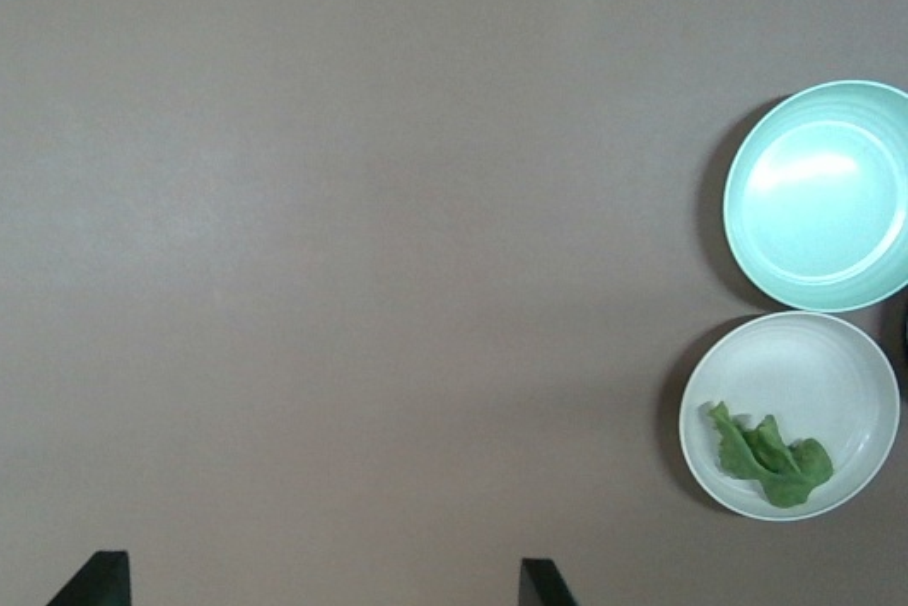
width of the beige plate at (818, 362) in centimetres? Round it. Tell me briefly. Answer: Something like 20 cm.
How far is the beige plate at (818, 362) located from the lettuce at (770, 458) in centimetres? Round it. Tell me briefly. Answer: Roughly 10 cm.
